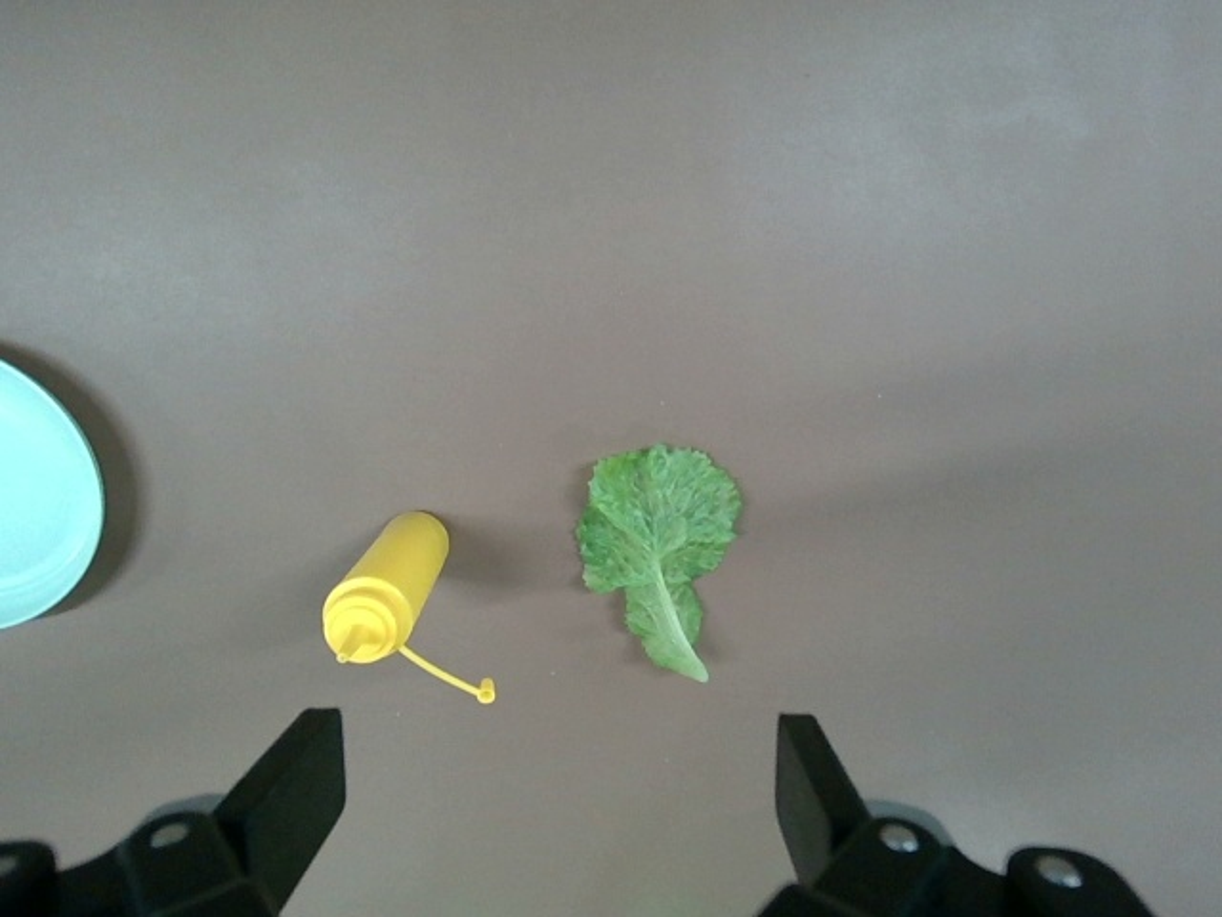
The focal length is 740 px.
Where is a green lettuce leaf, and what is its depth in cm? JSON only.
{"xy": [655, 530], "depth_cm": 51.9}
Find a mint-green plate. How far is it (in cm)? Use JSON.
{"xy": [52, 501], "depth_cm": 49.8}
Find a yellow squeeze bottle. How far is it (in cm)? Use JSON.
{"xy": [371, 612], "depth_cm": 38.1}
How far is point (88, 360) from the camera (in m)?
0.487
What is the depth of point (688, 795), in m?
0.591
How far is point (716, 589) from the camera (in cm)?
55.4
